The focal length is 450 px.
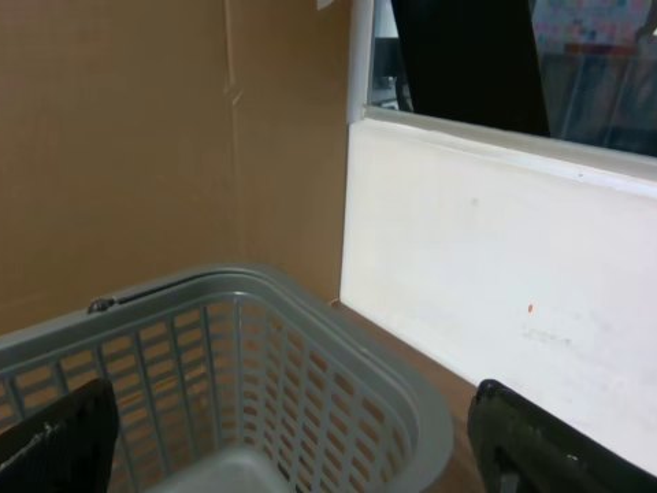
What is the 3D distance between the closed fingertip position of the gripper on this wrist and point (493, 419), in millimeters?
41

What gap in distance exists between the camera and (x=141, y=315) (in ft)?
1.340

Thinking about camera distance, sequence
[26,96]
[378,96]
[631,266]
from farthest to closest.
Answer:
[378,96], [631,266], [26,96]

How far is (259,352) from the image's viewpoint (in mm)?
471

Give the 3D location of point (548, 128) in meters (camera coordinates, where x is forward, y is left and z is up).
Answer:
(0.573, -0.270, 0.147)

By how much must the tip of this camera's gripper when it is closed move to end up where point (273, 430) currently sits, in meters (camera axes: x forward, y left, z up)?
(0.409, 0.055, -0.177)

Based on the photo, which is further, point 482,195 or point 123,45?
point 482,195

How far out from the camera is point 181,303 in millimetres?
433

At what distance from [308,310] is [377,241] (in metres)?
0.400

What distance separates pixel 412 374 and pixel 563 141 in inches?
15.18

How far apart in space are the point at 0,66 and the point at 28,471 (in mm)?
471

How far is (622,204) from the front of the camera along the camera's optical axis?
1.669ft

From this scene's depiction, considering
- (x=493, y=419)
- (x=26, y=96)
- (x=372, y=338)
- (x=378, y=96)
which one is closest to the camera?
(x=493, y=419)

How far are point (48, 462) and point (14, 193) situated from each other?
0.473 meters

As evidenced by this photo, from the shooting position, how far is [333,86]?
693 mm

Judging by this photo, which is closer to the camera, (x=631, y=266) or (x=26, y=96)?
(x=26, y=96)

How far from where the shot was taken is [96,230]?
510 mm

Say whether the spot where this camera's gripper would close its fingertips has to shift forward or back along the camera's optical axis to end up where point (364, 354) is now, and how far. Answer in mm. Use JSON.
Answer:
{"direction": "forward", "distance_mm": 255}

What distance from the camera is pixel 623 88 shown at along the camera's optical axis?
508 mm

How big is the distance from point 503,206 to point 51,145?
54.7 cm

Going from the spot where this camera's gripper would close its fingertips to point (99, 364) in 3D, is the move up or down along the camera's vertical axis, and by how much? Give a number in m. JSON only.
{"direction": "down", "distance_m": 0.076}

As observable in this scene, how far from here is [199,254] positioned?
626 millimetres

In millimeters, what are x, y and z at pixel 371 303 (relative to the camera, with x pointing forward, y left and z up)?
(834, -78, -105)

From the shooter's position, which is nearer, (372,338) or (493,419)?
(493,419)

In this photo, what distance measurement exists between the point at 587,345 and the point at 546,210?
17.5 cm

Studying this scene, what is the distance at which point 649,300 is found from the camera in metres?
0.515

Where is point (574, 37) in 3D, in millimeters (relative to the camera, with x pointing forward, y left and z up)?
(526, -277, 237)
